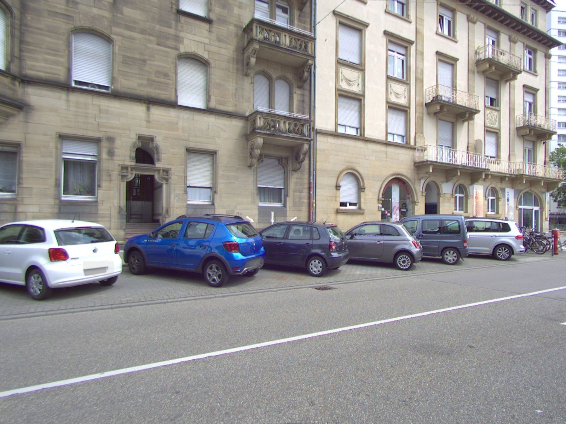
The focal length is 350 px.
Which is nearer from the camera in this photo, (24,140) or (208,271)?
(208,271)

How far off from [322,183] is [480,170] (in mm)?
12067

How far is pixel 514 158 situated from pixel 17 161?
29739mm

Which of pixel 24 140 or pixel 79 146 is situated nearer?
pixel 24 140

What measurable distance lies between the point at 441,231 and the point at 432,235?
1.14 feet

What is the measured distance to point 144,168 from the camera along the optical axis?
13322 mm

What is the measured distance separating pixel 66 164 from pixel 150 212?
4.02 meters

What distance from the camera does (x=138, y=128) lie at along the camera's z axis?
13.1m

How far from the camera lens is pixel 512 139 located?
25.6m

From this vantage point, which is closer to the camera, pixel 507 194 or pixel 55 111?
pixel 55 111

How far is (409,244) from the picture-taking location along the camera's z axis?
1118 cm

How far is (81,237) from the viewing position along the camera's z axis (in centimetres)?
715

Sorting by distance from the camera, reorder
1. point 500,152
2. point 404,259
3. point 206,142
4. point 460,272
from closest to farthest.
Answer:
point 460,272 < point 404,259 < point 206,142 < point 500,152

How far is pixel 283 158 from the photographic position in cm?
1618

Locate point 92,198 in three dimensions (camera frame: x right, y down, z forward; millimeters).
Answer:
(-6778, -478, 12649)

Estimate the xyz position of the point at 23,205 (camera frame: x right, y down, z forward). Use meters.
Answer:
(-8.33, -0.18, 11.44)

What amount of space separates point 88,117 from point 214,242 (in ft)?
25.1

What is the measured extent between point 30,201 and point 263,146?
8684mm

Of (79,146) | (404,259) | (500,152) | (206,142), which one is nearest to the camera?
(404,259)

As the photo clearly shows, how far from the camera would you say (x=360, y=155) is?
18.3 meters

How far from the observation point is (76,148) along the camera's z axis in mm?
12362

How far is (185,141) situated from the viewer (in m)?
13.9

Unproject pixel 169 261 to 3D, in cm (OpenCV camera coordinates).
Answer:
(-283, 119, 882)
